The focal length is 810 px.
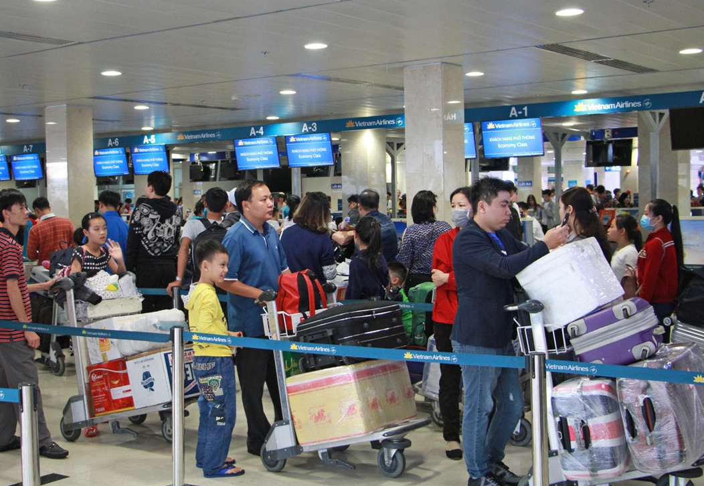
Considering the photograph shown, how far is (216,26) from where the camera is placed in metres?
7.61

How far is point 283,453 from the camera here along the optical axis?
15.2 ft

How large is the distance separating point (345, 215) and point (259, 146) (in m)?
2.33

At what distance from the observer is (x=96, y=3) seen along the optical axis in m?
6.67

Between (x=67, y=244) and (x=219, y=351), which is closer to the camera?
(x=219, y=351)

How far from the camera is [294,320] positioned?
4640 mm

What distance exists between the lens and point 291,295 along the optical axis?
4.69 metres

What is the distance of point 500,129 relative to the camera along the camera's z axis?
14.5 meters

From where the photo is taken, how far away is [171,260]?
6813mm

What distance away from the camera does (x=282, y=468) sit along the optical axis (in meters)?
4.79

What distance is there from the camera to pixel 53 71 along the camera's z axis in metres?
10.1

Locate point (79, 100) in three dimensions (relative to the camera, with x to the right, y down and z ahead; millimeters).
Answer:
(-4380, -2285, 13122)

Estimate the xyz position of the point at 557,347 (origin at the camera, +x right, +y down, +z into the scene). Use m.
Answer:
(1.00, 0.51, 3.95)

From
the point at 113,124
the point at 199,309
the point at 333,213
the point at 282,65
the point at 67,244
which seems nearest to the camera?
the point at 199,309

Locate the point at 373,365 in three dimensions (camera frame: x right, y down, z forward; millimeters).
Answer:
(121, 680, 4534)

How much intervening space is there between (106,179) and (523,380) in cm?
2013

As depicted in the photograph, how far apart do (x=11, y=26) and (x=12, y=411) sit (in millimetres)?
3944

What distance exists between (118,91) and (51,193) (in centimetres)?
267

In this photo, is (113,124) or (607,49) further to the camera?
(113,124)

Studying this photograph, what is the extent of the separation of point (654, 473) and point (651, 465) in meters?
0.08

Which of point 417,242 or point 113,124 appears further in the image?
point 113,124

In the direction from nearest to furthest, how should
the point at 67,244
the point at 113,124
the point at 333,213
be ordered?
the point at 67,244 → the point at 113,124 → the point at 333,213

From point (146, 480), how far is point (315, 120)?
497 inches
